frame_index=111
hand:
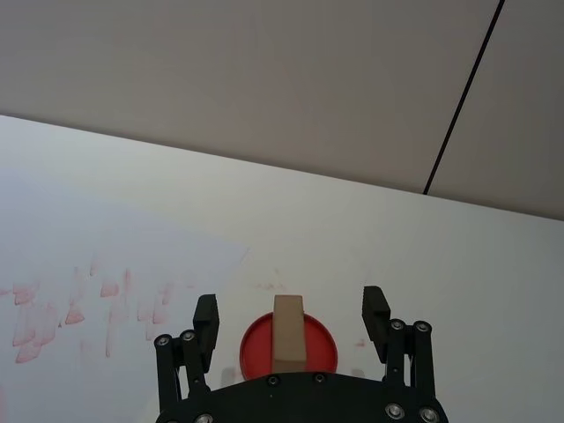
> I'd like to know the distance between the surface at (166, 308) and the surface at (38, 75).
Around 378 mm.
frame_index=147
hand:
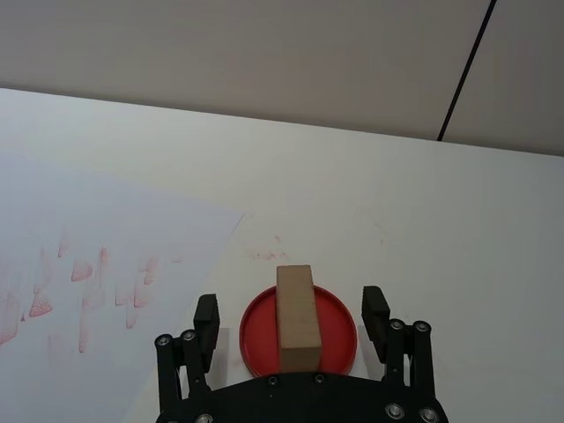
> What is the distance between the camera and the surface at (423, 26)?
Around 327 mm.
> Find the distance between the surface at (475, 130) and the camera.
Around 377 mm.
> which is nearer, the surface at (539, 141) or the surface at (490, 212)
The surface at (490, 212).
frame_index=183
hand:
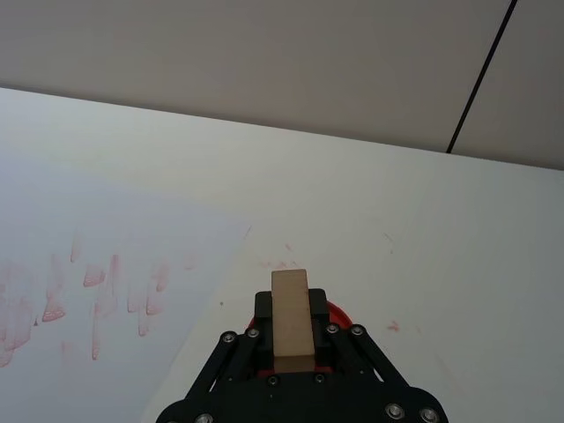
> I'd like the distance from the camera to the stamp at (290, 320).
Around 147 mm.
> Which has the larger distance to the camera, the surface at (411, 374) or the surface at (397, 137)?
The surface at (397, 137).
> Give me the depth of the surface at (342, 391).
Around 102 mm.
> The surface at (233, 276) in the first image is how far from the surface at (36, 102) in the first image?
Around 393 mm.
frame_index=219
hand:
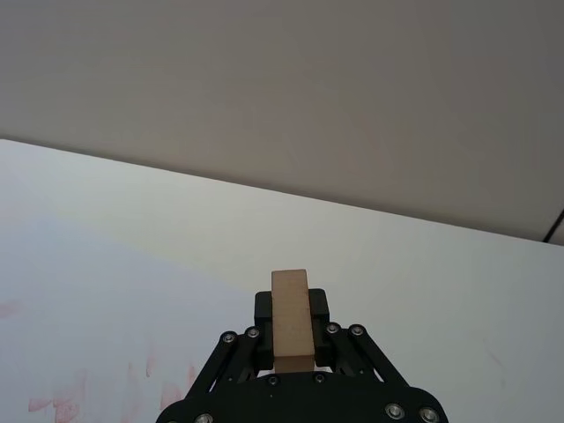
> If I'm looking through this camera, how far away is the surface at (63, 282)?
Around 274 mm.
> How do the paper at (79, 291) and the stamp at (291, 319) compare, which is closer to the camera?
The stamp.
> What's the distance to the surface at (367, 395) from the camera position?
Around 101 mm.
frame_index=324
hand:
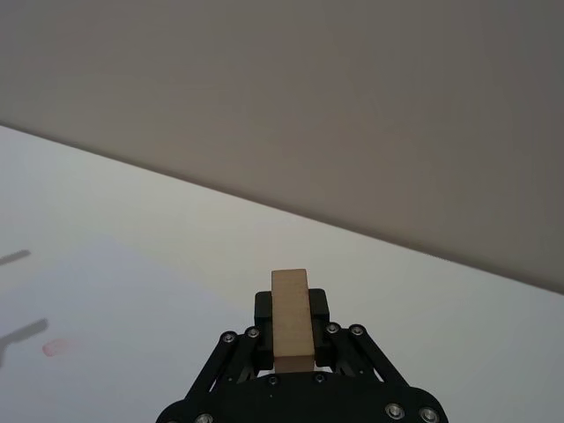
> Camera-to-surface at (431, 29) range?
Around 246 mm.
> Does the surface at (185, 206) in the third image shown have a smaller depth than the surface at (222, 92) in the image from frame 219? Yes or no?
Yes.
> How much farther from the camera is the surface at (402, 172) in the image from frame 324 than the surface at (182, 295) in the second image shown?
87 mm.
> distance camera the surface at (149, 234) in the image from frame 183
Around 276 mm.
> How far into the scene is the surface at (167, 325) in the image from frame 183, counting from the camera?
Around 225 mm.
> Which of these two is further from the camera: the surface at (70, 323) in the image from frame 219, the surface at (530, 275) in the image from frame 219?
The surface at (530, 275) in the image from frame 219.
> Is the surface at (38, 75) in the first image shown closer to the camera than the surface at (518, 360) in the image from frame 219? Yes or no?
No.
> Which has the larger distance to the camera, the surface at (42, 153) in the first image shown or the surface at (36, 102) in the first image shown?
The surface at (36, 102) in the first image shown.
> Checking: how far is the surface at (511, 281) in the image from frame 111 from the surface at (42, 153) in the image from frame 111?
Around 520 mm.
